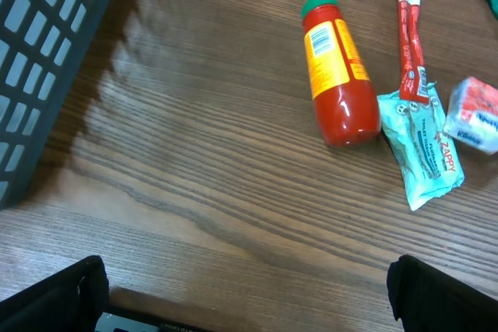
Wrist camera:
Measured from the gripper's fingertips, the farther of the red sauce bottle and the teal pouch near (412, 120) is the teal pouch.
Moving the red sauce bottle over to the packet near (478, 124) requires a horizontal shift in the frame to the right.
